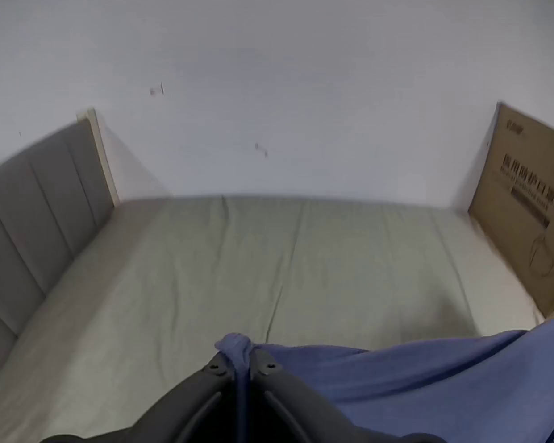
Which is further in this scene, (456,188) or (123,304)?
(456,188)

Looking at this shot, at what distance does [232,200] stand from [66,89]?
2.535 feet

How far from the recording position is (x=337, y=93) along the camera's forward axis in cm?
73.2

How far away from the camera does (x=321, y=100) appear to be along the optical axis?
2.438ft

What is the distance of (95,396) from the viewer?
0.952 ft

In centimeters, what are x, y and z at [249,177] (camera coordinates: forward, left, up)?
(88.5, 9.3, 15.5)

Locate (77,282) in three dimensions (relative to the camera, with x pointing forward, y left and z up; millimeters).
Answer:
(510, 519, -151)

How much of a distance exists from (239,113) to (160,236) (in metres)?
0.45

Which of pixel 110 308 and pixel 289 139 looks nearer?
pixel 110 308

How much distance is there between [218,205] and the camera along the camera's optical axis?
2.746 ft

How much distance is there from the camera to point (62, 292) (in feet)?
1.56

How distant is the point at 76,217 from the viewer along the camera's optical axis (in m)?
0.62

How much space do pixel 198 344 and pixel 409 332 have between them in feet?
1.40

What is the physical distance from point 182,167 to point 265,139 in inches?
12.21

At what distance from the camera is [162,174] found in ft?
2.83

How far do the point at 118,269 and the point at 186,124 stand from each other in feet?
1.66

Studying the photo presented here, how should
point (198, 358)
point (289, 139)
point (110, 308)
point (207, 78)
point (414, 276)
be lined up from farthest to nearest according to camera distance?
point (289, 139) > point (207, 78) > point (414, 276) > point (110, 308) > point (198, 358)

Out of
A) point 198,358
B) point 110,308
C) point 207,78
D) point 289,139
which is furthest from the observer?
point 289,139

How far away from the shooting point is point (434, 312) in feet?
1.64

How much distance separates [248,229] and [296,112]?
1.315 ft

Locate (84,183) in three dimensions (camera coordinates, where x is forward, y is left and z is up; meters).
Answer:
(0.656, 0.613, 0.141)

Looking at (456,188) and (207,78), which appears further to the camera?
(456,188)

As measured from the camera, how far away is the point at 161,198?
34.67 inches
